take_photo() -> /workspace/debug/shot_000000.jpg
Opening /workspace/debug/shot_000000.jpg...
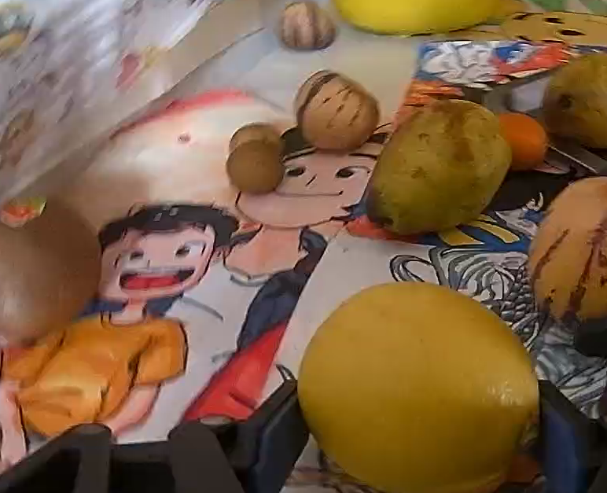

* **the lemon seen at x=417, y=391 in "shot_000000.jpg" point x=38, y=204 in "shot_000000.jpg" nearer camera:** the lemon seen at x=417, y=391 in "shot_000000.jpg"
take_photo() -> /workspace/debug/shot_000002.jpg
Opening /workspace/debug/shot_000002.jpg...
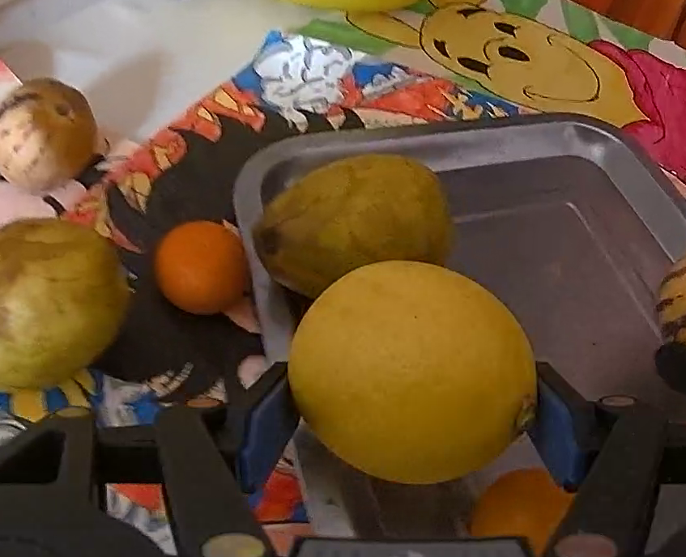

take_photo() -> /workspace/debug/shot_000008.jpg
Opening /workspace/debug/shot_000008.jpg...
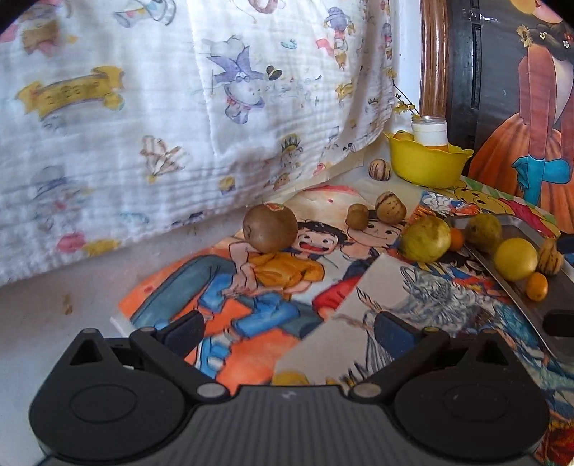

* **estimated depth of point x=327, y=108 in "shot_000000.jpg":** 30.4 cm
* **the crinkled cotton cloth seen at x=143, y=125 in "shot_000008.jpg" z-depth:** 14.2 cm
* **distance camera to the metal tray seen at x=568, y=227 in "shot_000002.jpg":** 26.0 cm
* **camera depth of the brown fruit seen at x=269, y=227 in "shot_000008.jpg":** 27.4 cm
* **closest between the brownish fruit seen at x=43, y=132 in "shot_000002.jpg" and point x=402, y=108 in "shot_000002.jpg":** the brownish fruit seen at x=43, y=132 in "shot_000002.jpg"
